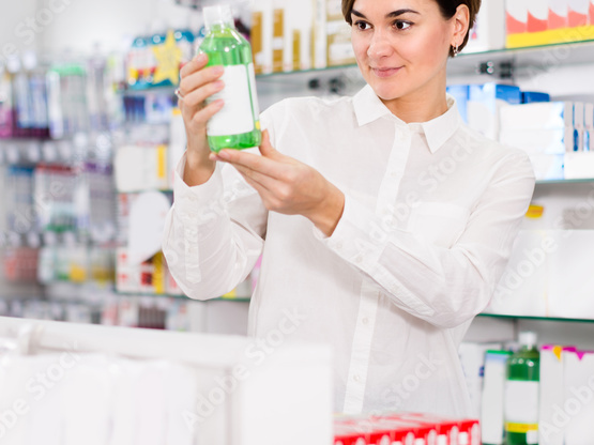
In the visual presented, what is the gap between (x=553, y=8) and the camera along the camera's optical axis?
9.99 feet

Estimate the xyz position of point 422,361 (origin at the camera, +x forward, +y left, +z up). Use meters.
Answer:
(1.95, -0.22, -0.25)

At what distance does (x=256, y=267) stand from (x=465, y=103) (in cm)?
96

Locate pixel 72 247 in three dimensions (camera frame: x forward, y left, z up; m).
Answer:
(5.40, 1.10, -0.12)

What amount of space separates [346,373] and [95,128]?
3679mm

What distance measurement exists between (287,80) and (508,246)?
2.04m

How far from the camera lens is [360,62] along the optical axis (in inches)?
78.2

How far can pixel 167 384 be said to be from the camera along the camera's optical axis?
1.18 meters

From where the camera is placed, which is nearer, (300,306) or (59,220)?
(300,306)

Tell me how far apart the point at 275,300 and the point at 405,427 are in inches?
25.8

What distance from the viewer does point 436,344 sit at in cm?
196

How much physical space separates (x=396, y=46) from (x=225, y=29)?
1.74 feet

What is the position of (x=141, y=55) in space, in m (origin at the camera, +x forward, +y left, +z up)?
(4.18, 0.59, 0.64)

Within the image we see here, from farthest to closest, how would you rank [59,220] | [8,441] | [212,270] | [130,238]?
[59,220]
[130,238]
[212,270]
[8,441]

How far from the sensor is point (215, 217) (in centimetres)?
172

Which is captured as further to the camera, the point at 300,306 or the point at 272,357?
the point at 300,306

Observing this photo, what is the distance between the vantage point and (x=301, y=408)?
1202 millimetres

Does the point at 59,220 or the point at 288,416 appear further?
the point at 59,220

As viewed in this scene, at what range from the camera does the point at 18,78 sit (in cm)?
563

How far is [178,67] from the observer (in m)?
3.99

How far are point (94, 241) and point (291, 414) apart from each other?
4.14m

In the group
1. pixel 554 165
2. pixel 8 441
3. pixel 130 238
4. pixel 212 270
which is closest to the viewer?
pixel 8 441

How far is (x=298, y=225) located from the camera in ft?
6.51
